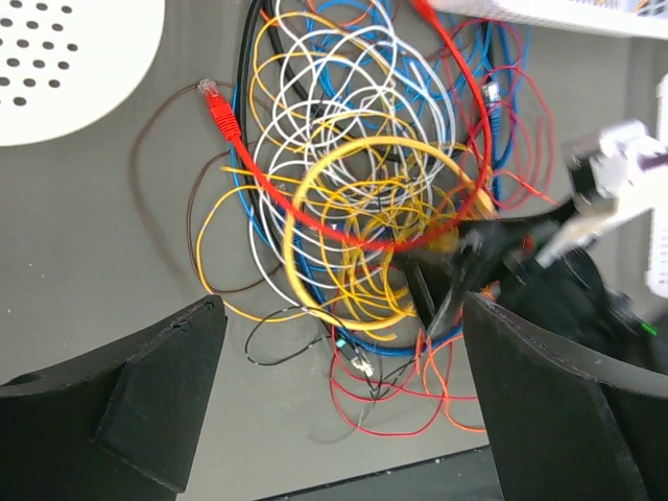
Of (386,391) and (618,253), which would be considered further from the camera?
(618,253)

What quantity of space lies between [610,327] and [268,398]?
0.23 meters

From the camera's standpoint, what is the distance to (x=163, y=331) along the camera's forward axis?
106mm

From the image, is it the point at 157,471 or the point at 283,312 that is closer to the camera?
the point at 157,471

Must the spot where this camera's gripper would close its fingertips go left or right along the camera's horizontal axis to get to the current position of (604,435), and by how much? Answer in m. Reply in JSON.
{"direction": "right", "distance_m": 0.043}

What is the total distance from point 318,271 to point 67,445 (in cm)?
24.9

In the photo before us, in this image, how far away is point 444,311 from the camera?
26.7 centimetres

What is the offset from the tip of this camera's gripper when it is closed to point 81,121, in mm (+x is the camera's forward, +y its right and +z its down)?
(25, -112, -75)

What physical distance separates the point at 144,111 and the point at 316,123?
117 millimetres

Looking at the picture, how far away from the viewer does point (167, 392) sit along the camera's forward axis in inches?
3.99

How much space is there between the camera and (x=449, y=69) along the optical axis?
14.39 inches

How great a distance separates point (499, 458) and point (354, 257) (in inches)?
8.59

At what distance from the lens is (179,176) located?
0.27m

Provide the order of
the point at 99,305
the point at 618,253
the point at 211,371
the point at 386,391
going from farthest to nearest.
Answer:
the point at 618,253, the point at 386,391, the point at 99,305, the point at 211,371

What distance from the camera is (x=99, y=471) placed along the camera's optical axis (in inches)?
2.93

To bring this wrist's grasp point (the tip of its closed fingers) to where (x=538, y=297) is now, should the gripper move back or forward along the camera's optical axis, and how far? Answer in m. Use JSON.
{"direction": "forward", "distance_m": 0.082}

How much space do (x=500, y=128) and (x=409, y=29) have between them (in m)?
0.13

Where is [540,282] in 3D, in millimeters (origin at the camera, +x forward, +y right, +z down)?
(231, 114, 18)

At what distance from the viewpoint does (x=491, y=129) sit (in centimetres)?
37.8

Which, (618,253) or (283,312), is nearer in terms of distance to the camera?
(283,312)

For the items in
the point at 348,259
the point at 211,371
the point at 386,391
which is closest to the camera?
the point at 211,371

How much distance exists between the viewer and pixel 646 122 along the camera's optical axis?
1.644ft

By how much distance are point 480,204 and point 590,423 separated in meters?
0.32

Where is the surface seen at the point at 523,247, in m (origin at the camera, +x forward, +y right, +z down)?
(0.231, 0.105, -0.002)

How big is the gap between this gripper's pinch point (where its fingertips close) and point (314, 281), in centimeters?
16.1

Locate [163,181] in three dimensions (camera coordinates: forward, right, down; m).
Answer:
(0.268, -0.116, -0.046)

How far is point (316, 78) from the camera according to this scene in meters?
0.29
